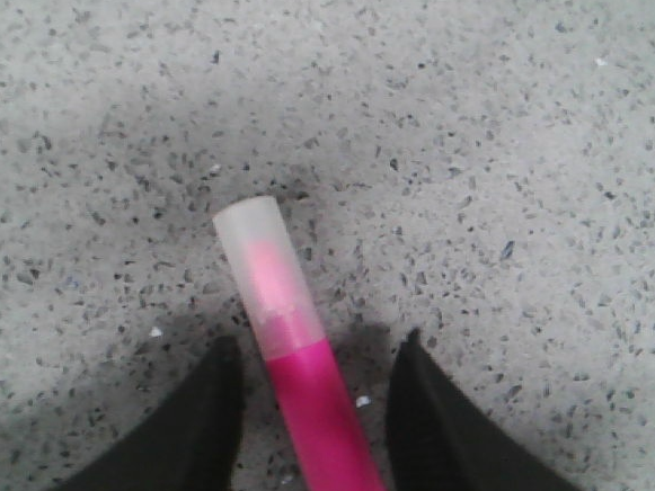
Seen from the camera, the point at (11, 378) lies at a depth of 4.8 inches.
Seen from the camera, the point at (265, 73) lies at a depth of 5.6 inches.
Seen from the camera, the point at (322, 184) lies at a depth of 5.6 inches.
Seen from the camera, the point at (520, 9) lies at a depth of 6.3 inches.
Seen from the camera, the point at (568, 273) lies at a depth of 5.9 inches.
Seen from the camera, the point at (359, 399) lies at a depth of 5.3 inches.
